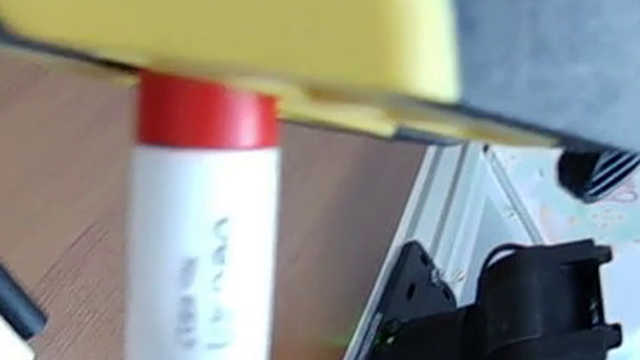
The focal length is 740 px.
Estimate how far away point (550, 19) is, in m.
0.058
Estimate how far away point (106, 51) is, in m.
0.058
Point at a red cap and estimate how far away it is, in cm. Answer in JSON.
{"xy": [208, 111], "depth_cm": 6.7}
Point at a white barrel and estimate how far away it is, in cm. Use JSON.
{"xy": [191, 315], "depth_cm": 6.9}
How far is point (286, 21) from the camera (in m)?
0.053
